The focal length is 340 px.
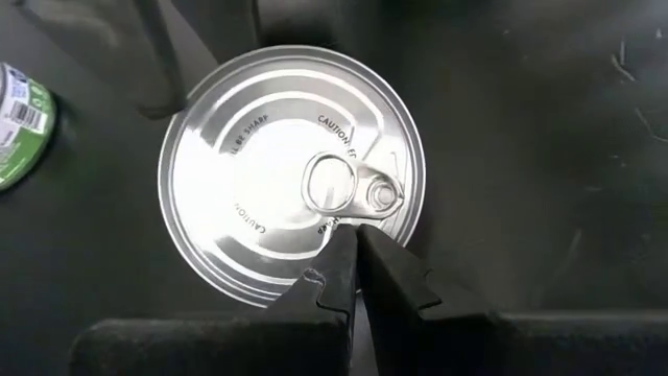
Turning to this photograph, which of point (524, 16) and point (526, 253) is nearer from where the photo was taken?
point (526, 253)

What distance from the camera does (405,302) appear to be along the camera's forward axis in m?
0.06

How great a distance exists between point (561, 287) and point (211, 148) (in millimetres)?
130

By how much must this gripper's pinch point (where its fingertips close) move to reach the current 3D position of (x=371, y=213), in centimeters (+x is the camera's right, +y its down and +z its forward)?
(0.3, -1.0, 0.9)

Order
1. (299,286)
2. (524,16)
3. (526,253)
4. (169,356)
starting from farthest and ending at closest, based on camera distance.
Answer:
(524,16) > (526,253) > (299,286) > (169,356)

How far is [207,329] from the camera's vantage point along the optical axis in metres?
0.03

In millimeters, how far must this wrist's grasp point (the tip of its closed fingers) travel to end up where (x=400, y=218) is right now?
17

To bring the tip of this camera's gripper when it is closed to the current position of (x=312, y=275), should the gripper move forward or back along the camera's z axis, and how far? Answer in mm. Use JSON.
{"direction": "back", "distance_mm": 37}

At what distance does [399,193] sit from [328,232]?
28 mm

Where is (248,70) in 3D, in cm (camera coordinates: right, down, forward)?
(-3.2, -4.6, 13.3)

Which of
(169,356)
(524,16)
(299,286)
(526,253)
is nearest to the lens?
(169,356)

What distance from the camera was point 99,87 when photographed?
0.18 meters

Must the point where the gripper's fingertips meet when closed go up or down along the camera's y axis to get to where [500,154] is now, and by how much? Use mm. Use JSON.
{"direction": "up", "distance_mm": 31}

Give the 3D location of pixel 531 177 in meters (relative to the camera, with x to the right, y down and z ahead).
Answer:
(0.069, -0.004, 0.116)

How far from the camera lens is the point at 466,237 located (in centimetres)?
11.6

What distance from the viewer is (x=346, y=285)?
67 mm

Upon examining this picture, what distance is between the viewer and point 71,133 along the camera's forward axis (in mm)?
178

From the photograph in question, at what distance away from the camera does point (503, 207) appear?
4.55 inches

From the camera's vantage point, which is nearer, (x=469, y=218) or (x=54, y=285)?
(x=469, y=218)

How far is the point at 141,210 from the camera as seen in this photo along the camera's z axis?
0.15 m

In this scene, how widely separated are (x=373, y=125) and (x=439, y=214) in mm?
40

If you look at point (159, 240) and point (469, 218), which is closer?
point (469, 218)

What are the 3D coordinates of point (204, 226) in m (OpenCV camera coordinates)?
(-0.048, 0.014, 0.127)

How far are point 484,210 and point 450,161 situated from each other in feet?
0.07

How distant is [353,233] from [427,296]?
0.04 m

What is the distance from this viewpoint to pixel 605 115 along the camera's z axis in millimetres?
117

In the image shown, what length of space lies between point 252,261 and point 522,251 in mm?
92
